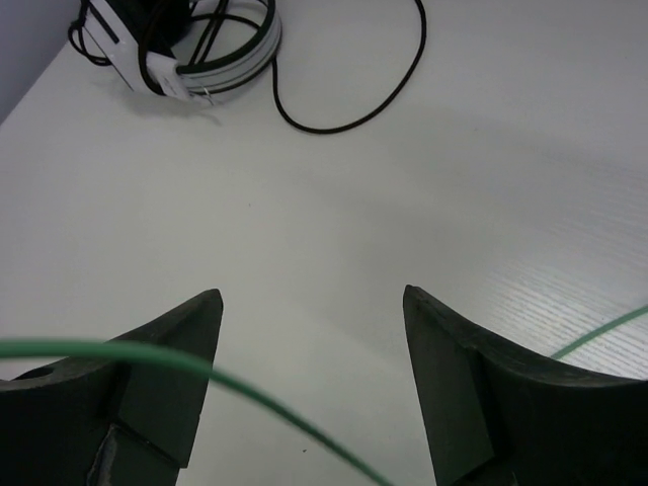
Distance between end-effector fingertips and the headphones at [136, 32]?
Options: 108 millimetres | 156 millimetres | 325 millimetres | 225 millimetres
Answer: 325 millimetres
